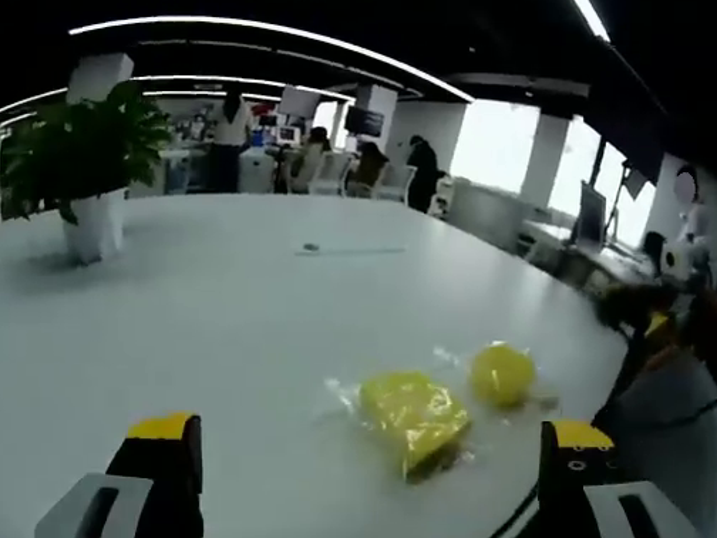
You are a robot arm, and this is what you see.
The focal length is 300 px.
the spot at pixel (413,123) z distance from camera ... 20.2 ft.
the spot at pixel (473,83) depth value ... 14.0 ft.
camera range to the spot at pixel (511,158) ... 15.1 ft.
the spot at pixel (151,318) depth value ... 1.1 ft.
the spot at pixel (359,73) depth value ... 16.6 ft.
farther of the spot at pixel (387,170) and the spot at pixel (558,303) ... The spot at pixel (387,170).
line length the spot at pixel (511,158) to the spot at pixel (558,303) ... 16.3 ft.
